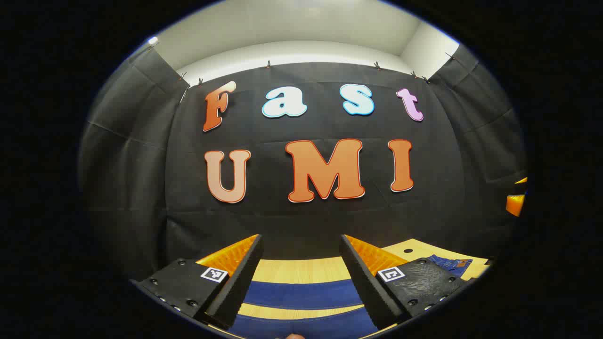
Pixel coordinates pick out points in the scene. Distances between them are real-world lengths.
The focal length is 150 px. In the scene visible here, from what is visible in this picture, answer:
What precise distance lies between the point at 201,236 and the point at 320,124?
1129 millimetres

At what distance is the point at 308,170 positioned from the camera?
2.608ft

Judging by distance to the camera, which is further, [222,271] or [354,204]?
[354,204]

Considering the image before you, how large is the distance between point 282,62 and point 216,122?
74.6 cm

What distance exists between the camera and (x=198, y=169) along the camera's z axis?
0.807 m

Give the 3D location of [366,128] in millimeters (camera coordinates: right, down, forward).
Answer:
(396, -297, 813)

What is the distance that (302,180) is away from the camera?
793mm

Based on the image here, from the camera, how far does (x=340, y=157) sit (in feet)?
2.624

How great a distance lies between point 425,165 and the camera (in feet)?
2.558

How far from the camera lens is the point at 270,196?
0.804 metres

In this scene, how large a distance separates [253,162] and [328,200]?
481 millimetres

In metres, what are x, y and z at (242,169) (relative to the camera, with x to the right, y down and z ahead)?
(-0.331, -0.016, 0.807)

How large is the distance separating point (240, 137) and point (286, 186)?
42.9 cm

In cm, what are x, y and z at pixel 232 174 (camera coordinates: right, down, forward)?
(-39.9, 1.5, 81.0)

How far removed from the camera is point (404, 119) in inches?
31.74

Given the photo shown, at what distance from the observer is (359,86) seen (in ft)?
2.730

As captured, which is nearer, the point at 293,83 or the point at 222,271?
the point at 222,271

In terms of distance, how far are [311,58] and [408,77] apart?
2.903ft

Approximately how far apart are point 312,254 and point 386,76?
1564 millimetres

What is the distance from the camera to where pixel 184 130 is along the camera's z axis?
81.9 cm
